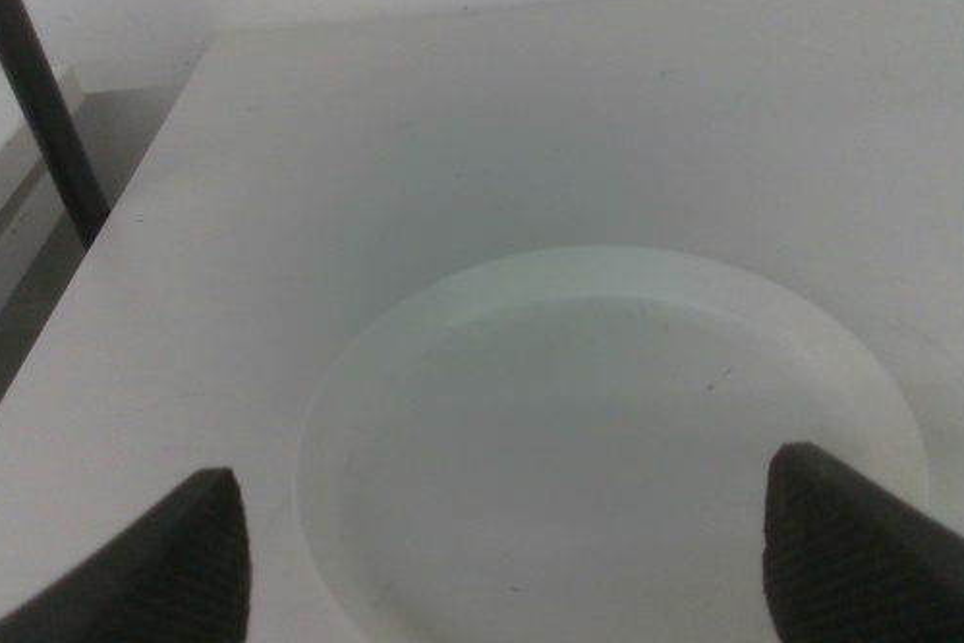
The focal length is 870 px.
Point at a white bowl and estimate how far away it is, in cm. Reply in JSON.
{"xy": [617, 429], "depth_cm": 28.7}
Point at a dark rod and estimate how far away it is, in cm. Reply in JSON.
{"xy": [31, 91], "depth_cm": 39.0}
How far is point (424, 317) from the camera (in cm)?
33.0
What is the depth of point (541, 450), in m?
0.28
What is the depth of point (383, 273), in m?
0.38
